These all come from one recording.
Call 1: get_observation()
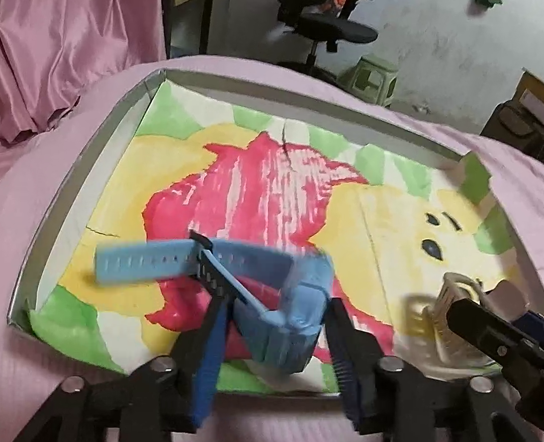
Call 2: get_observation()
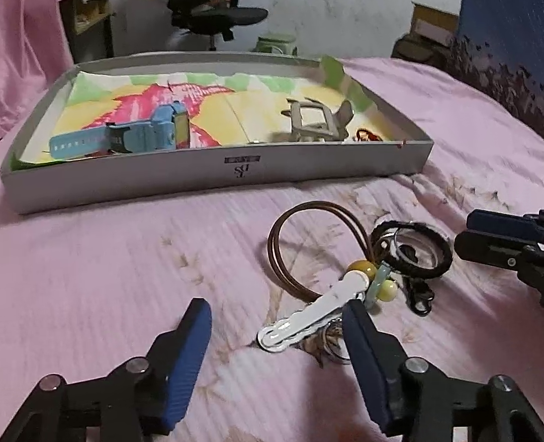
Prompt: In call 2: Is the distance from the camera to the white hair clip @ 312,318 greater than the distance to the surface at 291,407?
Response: yes

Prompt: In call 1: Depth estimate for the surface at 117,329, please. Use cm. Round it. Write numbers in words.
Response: twelve centimetres

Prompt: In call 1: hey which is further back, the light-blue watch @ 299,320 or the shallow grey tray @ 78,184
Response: the shallow grey tray

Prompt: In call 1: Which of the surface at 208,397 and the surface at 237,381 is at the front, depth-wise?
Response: the surface at 208,397

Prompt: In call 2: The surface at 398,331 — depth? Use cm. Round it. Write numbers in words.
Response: fourteen centimetres

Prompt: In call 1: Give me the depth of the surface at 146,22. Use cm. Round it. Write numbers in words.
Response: sixty-four centimetres

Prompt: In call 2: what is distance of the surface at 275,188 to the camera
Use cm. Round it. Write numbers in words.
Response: twenty-one centimetres

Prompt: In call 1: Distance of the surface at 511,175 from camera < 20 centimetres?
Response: no

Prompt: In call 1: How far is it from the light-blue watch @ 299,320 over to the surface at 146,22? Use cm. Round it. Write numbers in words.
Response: eighty-four centimetres

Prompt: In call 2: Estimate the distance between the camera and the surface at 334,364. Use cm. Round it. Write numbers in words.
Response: eleven centimetres

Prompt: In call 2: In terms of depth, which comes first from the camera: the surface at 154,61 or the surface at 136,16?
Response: the surface at 154,61

